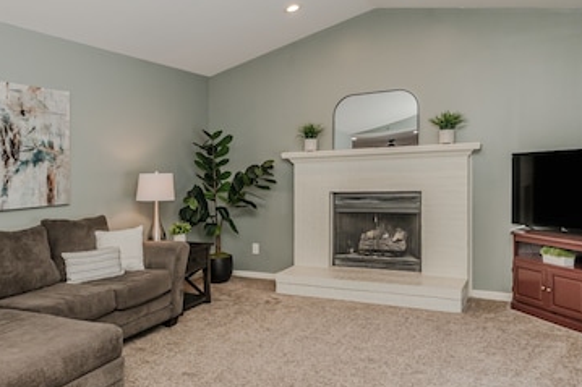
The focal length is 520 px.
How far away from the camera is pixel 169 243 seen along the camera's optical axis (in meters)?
4.36

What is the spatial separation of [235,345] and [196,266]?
125cm

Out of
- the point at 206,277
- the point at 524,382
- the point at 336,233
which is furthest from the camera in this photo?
the point at 336,233

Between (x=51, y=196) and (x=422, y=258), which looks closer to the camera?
(x=51, y=196)

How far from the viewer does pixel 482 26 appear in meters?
5.17

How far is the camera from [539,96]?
4.98 m

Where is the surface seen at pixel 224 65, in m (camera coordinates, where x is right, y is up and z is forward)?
(-0.80, 1.52, 6.13)

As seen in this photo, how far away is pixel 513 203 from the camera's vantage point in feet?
16.4

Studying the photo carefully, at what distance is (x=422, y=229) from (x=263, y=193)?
1.87 metres

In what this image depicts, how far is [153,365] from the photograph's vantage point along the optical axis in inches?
129

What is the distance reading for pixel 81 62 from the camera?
446 centimetres

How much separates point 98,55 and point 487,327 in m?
4.08

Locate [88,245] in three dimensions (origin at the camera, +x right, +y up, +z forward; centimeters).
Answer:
(-163, -42, 403)

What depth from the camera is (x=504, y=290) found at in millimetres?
5186

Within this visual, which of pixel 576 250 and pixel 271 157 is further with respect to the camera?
pixel 271 157

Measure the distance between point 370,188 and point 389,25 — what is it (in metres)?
1.72

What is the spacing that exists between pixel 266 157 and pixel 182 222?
50.4 inches

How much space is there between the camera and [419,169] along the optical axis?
5361 millimetres

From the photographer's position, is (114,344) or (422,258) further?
(422,258)

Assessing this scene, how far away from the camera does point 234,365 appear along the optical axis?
10.9ft

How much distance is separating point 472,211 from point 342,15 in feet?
7.86

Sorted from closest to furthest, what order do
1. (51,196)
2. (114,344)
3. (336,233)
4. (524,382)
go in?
1. (114,344)
2. (524,382)
3. (51,196)
4. (336,233)

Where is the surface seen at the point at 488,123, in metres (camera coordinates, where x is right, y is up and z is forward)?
(1.88, 0.67, 5.17)
